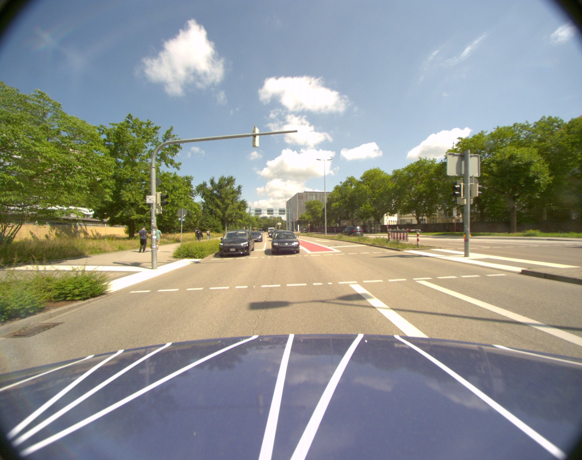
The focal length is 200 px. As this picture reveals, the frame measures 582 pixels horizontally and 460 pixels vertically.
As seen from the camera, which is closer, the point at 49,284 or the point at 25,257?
the point at 49,284

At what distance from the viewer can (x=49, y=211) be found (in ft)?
45.1

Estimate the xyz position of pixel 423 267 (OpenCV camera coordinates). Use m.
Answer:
(5.10, 1.37, 7.94)

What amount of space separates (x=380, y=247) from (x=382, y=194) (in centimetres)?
3872

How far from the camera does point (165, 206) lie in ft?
27.5

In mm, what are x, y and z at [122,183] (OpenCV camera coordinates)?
(-16941, -4847, 20353)

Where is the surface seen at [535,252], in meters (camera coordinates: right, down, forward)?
(12.44, 1.02, 10.44)

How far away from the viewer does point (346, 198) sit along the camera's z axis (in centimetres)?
6130

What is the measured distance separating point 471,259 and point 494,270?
7.89 ft

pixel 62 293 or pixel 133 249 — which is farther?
pixel 133 249

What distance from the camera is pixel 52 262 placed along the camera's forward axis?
32.9 ft

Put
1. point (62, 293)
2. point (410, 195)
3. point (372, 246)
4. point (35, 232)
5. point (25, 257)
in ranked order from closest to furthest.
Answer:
point (62, 293), point (25, 257), point (372, 246), point (35, 232), point (410, 195)

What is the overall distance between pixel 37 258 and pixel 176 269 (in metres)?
7.46

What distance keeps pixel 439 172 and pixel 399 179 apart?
8065 millimetres

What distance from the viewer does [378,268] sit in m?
7.99

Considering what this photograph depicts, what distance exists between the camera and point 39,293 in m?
4.08

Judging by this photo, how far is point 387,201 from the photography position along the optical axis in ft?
156

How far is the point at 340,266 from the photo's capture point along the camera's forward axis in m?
8.80

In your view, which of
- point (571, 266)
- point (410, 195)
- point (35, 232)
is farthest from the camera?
point (410, 195)

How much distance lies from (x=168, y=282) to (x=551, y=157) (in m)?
49.7

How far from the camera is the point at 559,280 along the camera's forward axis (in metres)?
5.19

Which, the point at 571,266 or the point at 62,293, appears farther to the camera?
the point at 571,266

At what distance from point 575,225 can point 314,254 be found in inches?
1783
